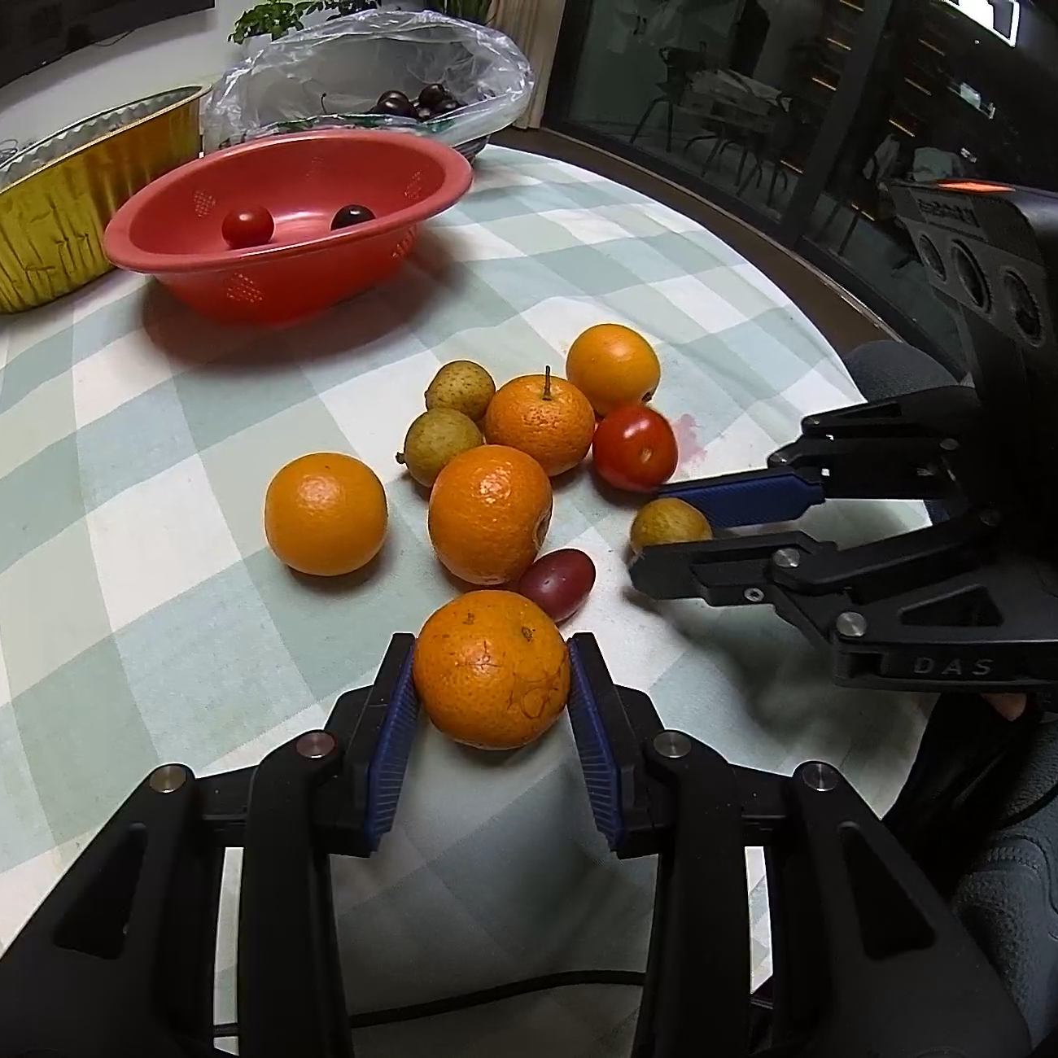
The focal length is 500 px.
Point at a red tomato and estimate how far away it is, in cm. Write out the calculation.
Location: (636, 449)
Edges: (635, 404), (635, 491)
Size in pixels = 491 - 404 = 87 px
Physical size ≈ 3.0 cm
Depth = focal length × physical size / size in pixels = 500 × 3.0 / 87 = 17.2 cm
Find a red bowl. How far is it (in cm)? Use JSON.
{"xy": [301, 177], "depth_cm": 25.4}
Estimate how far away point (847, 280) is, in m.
1.479
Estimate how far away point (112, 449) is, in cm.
16.1
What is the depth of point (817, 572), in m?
0.102
